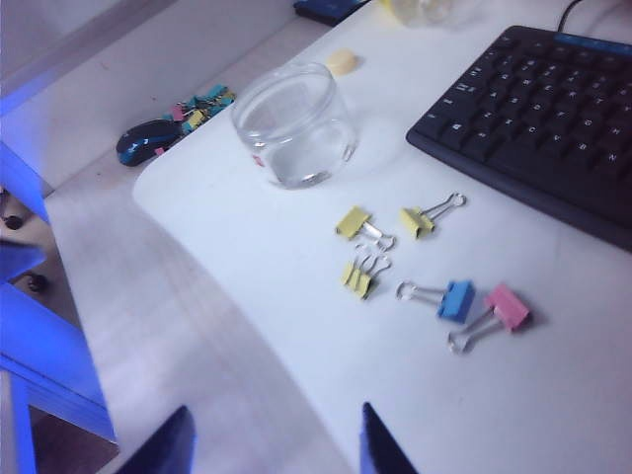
The yellow clips lie to the gripper's right.
Looking through the camera, the yellow clips are about 0.32 m away.
The separation between the fingertips and the keyboard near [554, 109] measures 0.31 m.
